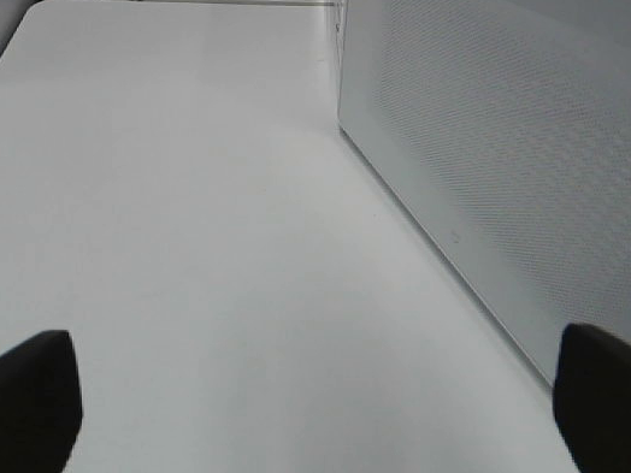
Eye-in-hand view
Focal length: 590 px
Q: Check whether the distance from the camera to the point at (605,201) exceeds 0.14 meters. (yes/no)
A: Yes
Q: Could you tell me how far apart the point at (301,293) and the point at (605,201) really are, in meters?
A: 0.212 meters
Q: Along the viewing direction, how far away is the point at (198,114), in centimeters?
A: 55.7 centimeters
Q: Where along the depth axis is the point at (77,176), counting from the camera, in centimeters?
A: 50.3 centimeters
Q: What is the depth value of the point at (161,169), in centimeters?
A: 51.0 centimeters
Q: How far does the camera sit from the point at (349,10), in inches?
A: 18.1 inches
